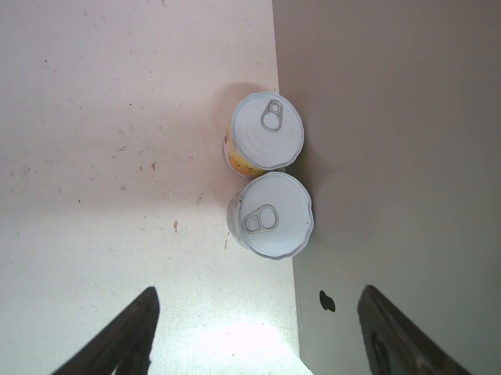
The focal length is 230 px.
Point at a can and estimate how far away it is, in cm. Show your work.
Location: (270, 219)
Edges: (246, 185), (300, 250)
Apparent size = √((300 - 246)² + (250 - 185)²) = 85 px
Physical size ≈ 7.4 cm
Distance from the camera = focal length × physical size / apparent size = 230 × 7.4 / 85 = 20.0 cm
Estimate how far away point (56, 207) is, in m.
0.212
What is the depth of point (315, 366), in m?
0.219
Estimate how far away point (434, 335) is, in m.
0.117
